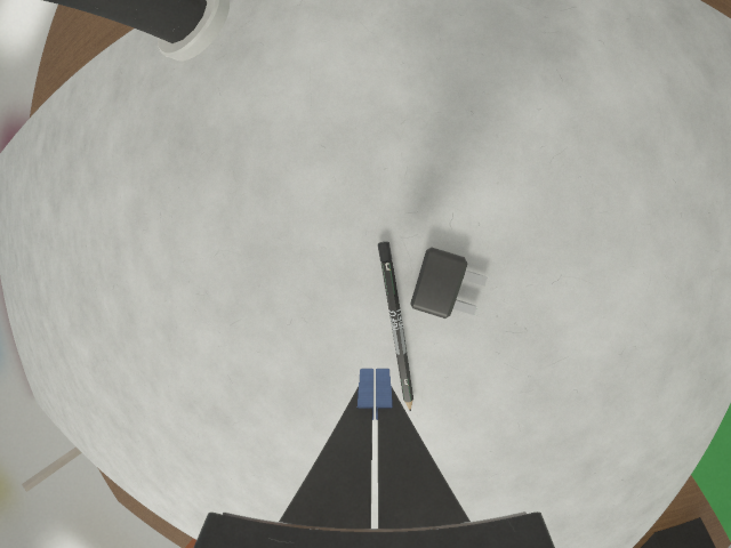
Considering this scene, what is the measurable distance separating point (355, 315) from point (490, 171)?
0.15m

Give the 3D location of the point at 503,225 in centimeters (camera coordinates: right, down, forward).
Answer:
(9.5, -3.4, 20.2)

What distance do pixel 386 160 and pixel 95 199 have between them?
0.40 metres

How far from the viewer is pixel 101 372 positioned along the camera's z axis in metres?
0.40

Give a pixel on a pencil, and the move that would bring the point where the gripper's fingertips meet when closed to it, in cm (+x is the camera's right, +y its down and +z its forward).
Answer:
[396, 321], offset (1.8, -2.2, 5.7)

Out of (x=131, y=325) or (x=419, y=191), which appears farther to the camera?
(x=131, y=325)

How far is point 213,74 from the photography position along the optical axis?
0.23m

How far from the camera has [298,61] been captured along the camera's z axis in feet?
0.69

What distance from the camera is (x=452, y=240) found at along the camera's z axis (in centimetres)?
21.4

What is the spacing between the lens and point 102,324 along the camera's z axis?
0.36m

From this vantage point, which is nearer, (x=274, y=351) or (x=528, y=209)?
(x=528, y=209)

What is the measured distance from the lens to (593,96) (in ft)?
0.53

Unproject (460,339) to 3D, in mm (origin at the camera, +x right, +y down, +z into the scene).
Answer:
(72, 49, 227)

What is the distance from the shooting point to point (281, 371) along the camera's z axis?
0.28m

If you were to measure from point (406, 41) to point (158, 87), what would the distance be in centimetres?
26.7

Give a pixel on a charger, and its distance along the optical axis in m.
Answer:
(443, 283), 0.206 m

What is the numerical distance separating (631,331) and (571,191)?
0.412ft

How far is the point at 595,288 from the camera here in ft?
0.63

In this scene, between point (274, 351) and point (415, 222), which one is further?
point (274, 351)
